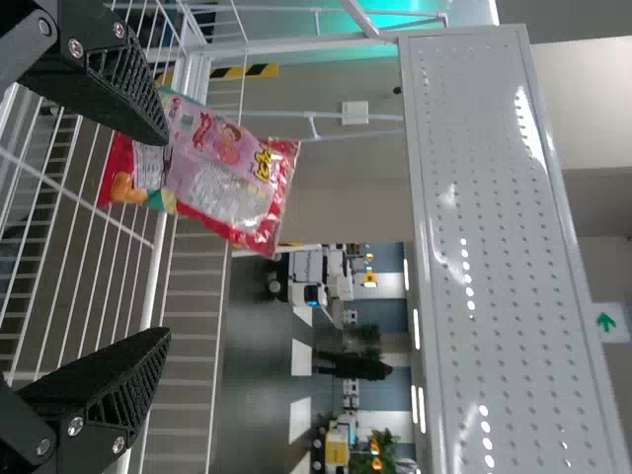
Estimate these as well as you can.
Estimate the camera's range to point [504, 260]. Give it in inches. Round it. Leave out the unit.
18
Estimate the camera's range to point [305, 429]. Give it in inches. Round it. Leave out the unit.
275
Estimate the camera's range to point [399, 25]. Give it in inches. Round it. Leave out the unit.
70
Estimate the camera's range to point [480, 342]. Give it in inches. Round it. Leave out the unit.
17
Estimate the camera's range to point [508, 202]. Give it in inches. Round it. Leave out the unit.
19
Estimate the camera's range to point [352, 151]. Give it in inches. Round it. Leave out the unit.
67
